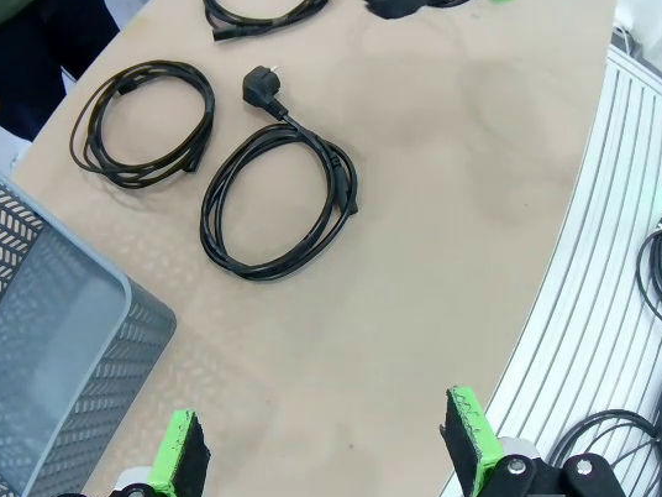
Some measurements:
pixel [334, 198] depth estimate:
0.43 metres
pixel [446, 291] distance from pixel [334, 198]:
0.14 metres
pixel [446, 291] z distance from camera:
0.42 metres
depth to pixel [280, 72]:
0.48 metres
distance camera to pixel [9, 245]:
0.39 metres
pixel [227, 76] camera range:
0.48 metres
